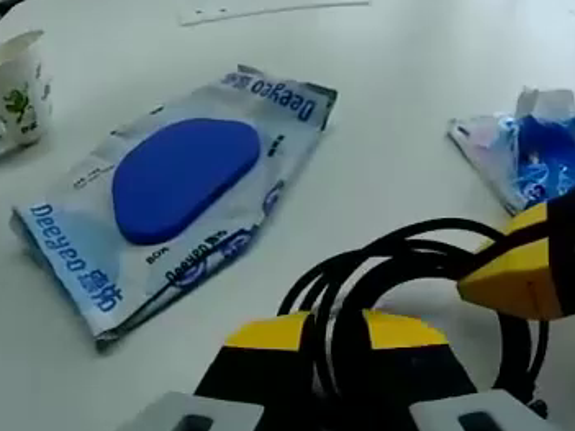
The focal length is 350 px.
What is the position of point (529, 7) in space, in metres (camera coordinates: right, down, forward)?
(0.603, -0.506, 0.593)

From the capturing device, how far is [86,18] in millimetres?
435

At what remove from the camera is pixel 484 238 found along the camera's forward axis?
0.189 m

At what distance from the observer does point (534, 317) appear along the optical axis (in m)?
0.105

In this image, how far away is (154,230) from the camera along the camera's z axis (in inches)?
7.14

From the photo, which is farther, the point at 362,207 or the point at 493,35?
the point at 493,35

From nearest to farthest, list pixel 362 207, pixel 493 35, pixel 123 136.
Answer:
pixel 362 207, pixel 123 136, pixel 493 35

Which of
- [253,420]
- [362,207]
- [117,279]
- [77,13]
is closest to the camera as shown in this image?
[253,420]

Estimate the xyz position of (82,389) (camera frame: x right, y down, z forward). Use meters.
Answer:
(-0.102, 0.088, 0.133)

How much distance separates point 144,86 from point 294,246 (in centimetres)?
21.8

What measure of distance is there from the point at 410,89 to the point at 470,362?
0.798ft

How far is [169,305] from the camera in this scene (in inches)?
6.52

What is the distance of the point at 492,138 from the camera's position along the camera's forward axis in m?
0.220

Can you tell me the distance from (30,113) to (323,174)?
24.4 centimetres

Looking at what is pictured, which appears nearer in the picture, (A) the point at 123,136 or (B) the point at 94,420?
(B) the point at 94,420

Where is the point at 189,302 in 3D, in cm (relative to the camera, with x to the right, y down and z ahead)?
(-5.0, 4.4, 16.7)

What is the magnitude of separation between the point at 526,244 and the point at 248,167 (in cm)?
16.4

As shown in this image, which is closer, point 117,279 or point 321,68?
point 117,279

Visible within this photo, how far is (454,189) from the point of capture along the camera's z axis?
8.46 inches

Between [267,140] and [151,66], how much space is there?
0.184 m

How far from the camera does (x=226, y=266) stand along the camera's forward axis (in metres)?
0.181

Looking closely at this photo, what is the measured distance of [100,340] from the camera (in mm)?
150

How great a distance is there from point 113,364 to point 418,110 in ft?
0.934
